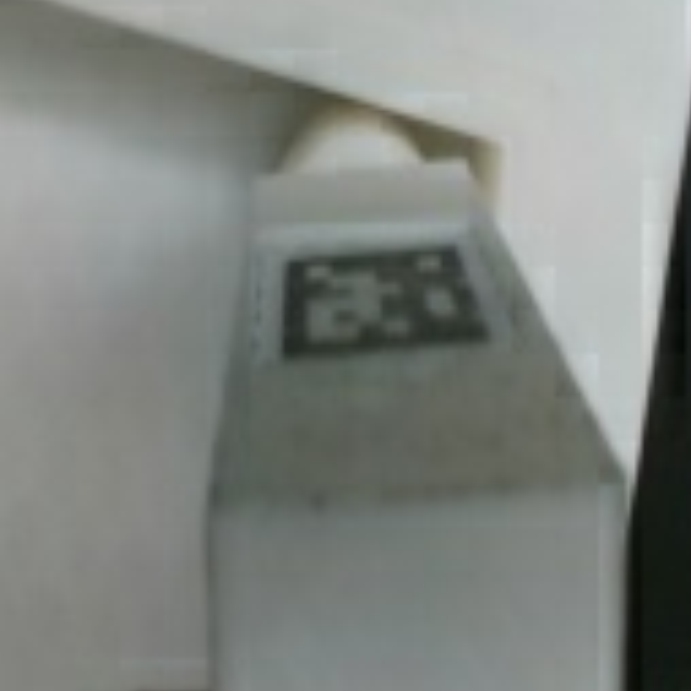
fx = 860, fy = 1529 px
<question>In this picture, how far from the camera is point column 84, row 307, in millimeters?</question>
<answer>156 mm</answer>
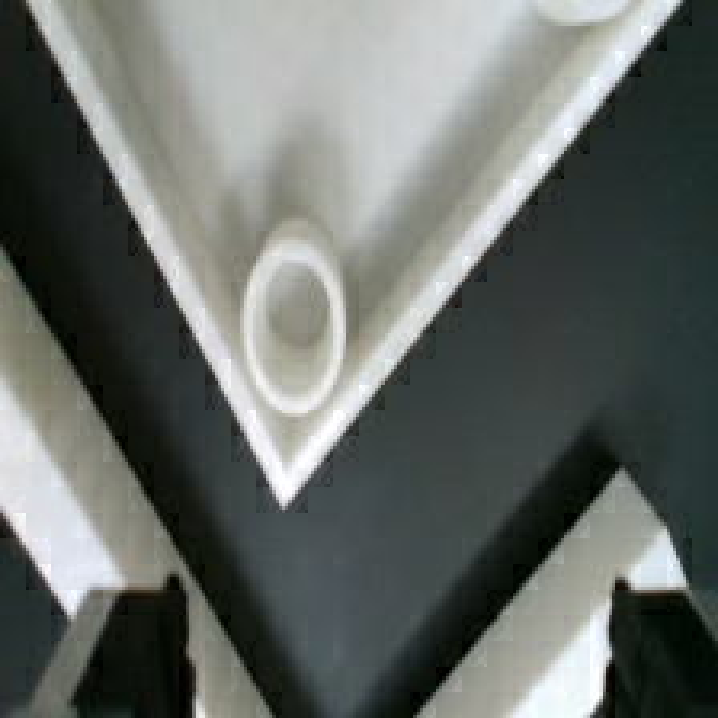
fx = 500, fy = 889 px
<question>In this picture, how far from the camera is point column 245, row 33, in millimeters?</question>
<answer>167 mm</answer>
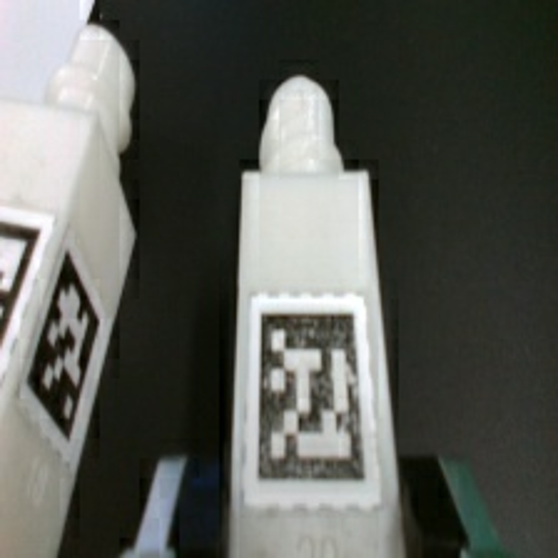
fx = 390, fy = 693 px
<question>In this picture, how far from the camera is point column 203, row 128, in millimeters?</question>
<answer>138 mm</answer>
